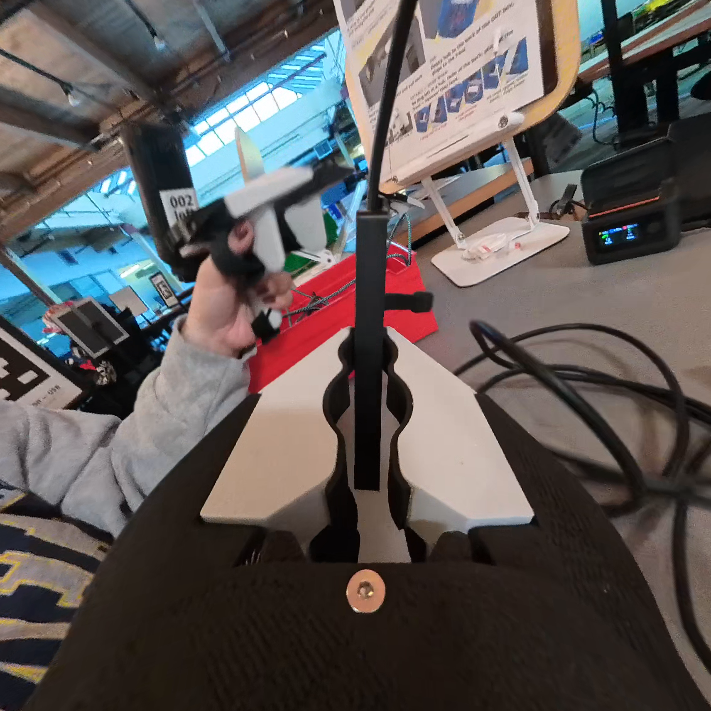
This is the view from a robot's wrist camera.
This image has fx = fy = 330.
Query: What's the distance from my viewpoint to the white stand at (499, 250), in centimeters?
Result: Looks like 51.6 cm.
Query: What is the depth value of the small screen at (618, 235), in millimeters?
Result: Roughly 325 mm from the viewpoint.
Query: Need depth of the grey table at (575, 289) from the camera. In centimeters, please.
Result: Somewhere near 34.1 cm.
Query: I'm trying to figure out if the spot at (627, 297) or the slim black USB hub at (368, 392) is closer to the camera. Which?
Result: Pretty sure it's the slim black USB hub at (368, 392).
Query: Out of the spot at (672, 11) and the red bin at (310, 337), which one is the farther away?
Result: The spot at (672, 11) is more distant.
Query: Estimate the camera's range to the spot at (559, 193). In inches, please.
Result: It's about 23.7 in away.
